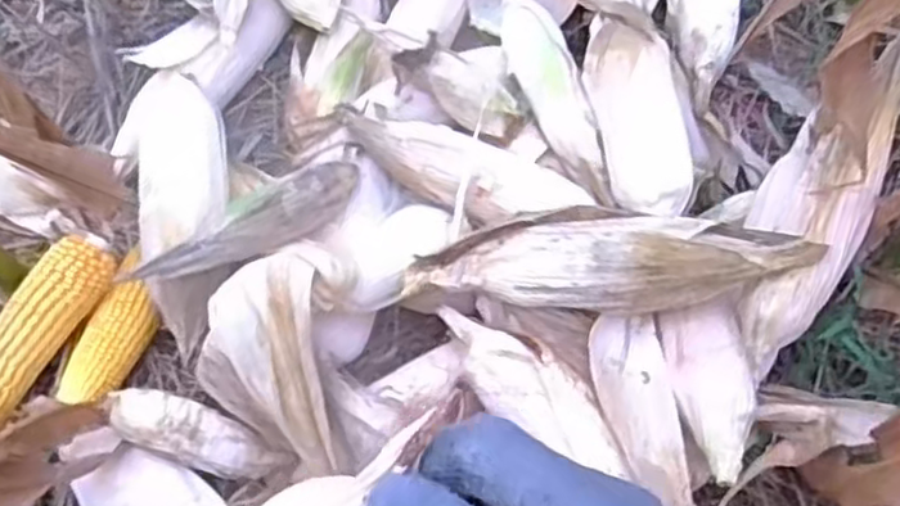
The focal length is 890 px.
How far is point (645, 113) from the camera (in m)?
0.799
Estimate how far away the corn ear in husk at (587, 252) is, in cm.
72.0
